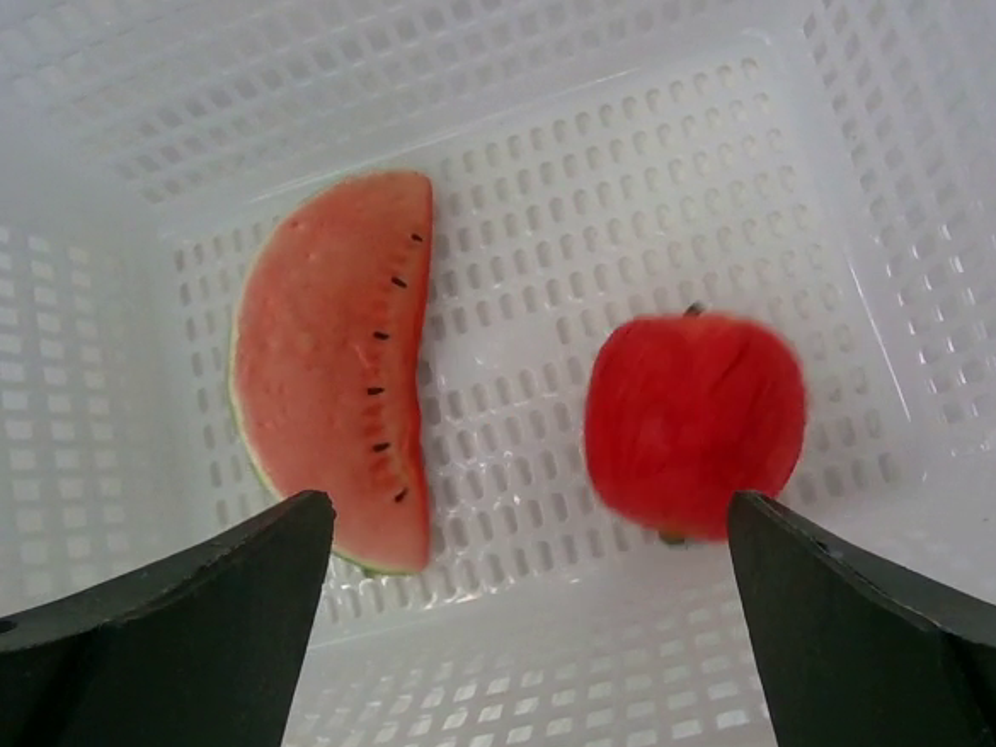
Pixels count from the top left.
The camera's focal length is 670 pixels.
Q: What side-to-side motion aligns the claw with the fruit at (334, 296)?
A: 0.069 metres left
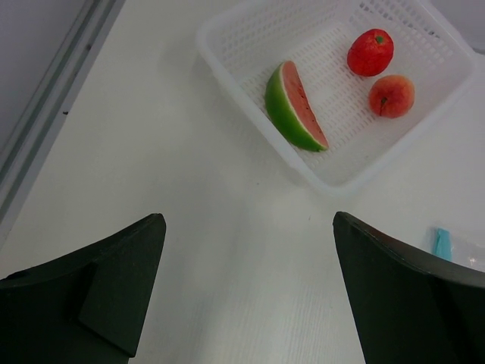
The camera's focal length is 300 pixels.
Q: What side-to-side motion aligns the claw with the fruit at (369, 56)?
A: 0.182 metres right
